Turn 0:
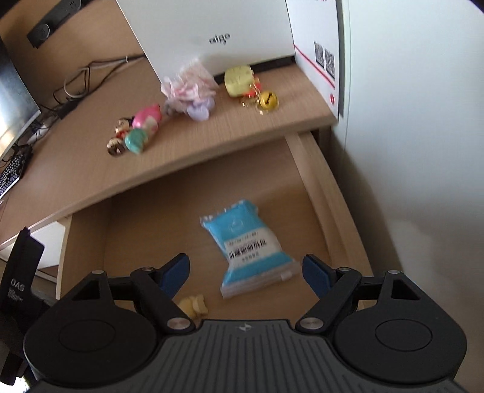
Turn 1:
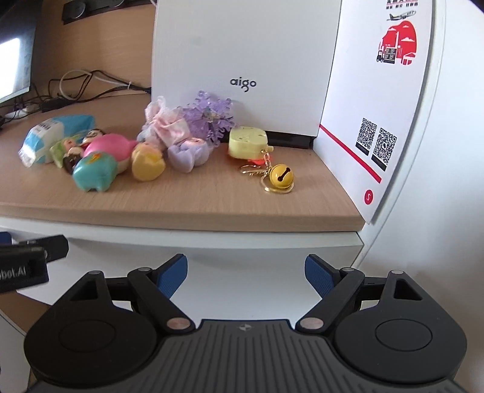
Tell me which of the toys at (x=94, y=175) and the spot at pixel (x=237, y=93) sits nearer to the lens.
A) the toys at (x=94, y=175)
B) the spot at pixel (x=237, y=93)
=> A)
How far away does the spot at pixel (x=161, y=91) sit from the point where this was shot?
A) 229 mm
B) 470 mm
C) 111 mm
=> A)
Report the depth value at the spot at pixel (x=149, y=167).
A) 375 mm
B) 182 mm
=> B)
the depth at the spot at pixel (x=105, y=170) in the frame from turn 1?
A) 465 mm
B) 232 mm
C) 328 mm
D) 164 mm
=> D)
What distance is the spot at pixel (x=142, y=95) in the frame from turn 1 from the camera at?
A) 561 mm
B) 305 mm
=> A)
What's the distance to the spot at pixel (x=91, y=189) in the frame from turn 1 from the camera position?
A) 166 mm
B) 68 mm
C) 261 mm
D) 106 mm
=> A)
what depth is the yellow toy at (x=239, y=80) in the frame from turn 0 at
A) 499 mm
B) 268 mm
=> B)
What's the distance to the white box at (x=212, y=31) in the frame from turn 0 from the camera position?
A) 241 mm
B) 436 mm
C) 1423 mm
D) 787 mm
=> A)
